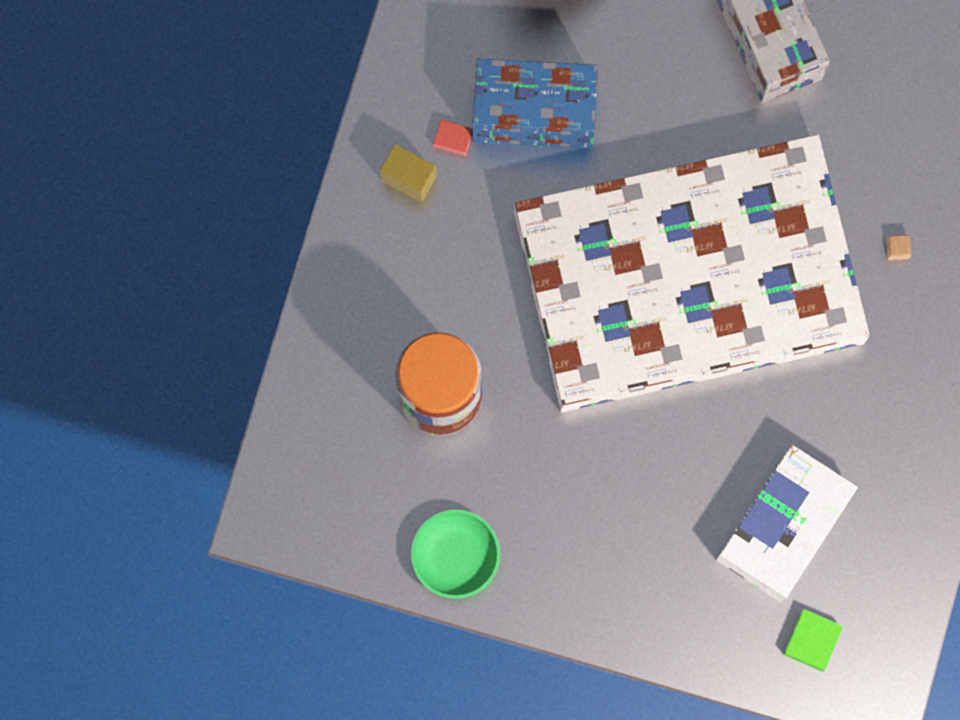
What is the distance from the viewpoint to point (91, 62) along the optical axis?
3.69m

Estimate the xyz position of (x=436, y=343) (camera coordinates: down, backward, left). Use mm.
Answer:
(-16, -2839, 42)

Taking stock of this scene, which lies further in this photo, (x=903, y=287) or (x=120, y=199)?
(x=120, y=199)

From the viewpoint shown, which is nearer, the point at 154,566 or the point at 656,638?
the point at 656,638

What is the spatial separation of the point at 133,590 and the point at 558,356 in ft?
2.84

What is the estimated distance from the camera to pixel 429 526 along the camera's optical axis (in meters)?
2.94

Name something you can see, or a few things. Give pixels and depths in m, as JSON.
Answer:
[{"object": "box", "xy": [786, 524], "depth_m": 2.899}]

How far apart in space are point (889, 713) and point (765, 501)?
24.7 cm

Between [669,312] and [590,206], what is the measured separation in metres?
0.13

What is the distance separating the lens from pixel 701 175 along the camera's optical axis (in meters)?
2.96

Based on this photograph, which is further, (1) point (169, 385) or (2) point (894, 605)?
(1) point (169, 385)

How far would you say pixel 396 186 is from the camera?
300.4cm

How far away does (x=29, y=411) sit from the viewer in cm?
362.0

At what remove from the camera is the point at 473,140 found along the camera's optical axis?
301.3 cm

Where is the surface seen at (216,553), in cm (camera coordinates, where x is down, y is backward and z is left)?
(19.4, -295.7, 26.4)

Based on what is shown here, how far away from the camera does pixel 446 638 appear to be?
3572 mm

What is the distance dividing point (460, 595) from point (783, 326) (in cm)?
41.8

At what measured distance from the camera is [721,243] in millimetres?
2952
